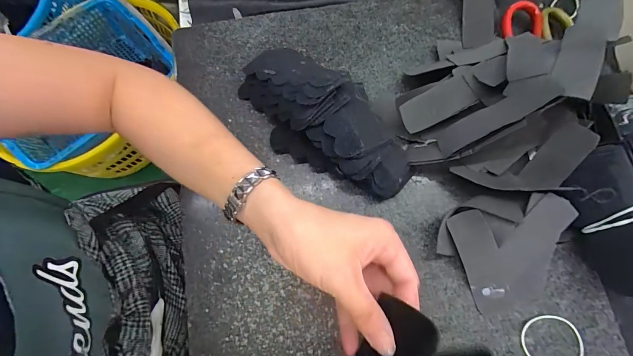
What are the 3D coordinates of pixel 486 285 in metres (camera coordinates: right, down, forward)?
(0.163, 0.103, 0.295)

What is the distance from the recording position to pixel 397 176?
30.6cm

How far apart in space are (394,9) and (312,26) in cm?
10.5

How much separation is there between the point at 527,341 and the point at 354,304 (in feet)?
0.670

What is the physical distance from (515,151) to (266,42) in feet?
0.990

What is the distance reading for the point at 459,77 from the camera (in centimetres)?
31.8

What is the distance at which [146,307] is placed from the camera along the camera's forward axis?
333 mm

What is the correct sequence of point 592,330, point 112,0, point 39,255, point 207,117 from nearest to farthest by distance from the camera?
point 39,255
point 207,117
point 592,330
point 112,0

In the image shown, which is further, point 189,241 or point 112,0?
point 112,0

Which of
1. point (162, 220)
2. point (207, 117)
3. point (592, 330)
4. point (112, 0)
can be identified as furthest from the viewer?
point (112, 0)

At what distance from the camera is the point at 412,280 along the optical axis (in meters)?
0.215

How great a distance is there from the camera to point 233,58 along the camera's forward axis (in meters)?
0.365

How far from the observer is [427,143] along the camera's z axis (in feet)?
1.042

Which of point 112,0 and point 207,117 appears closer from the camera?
point 207,117

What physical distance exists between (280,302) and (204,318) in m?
0.074

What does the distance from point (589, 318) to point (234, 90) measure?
0.431m

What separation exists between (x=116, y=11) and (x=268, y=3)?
0.897 metres

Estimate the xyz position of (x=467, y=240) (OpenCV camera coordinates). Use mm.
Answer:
(142, 58, 289)

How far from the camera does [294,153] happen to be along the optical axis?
1.066 ft

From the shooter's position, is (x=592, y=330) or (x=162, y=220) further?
(x=162, y=220)

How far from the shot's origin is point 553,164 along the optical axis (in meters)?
0.289

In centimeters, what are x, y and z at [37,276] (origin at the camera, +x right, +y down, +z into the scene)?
(-17.2, 6.1, 18.9)

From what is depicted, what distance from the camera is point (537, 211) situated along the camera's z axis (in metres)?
0.277
